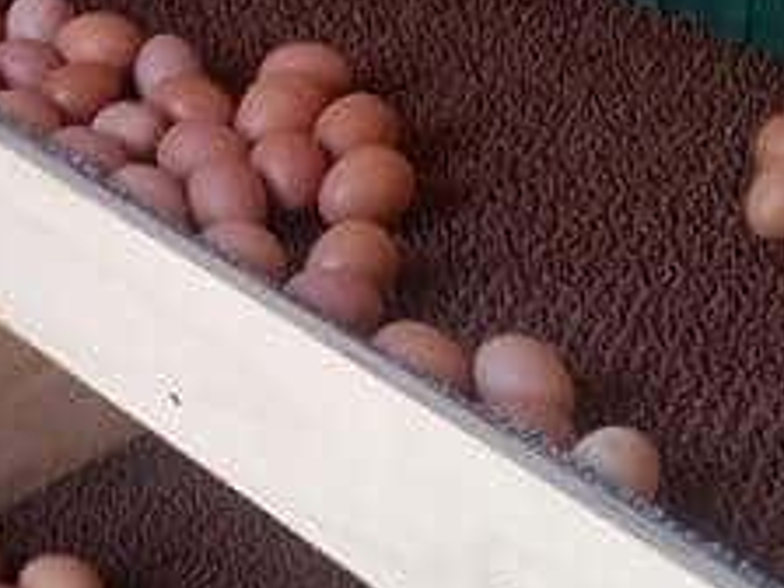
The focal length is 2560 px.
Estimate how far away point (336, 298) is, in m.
0.920
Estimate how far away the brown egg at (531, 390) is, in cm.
86.7
